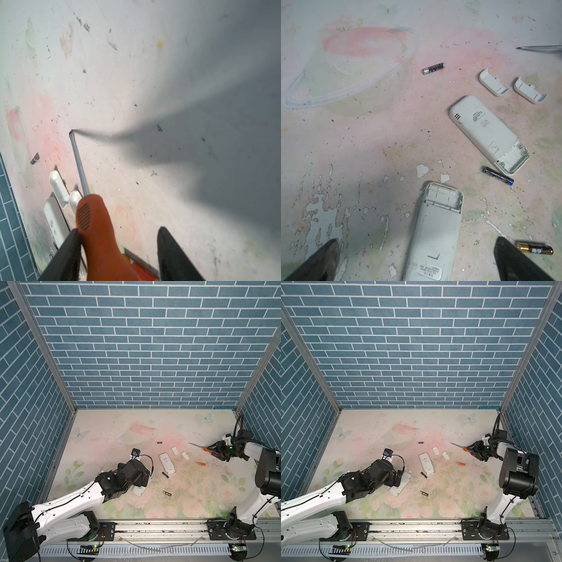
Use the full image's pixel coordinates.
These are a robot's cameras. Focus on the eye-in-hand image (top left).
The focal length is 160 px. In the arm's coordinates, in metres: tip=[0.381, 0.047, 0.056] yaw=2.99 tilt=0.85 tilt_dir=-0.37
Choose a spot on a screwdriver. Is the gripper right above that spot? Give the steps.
Screwdriver: pixel (96, 226)
Going straight down, the gripper lands at: (158, 202)
Error right in the picture: about -0.002 m
Error up in the picture: about 0.012 m (measured in the arm's xy plane; from this camera angle, the point appears below the landing spot)
Picture right, in the arm's axes = (cos(yaw), sin(yaw)) = (cos(2.99), sin(2.99)) = (-0.989, 0.151)
Picture up, in the arm's axes = (-sin(yaw), cos(yaw)) = (-0.151, -0.989)
Move = error right * picture right + error up * picture up = -0.002 * (-0.989, 0.151) + 0.012 * (-0.151, -0.989) = (0.000, -0.012) m
Target = tip + move = (0.381, 0.047) + (0.000, -0.012) = (0.381, 0.035) m
Length of the move = sqrt(0.000^2 + (-0.012)^2) = 0.012 m
Lined up (within 0.02 m)? 0.012 < 0.02, so yes
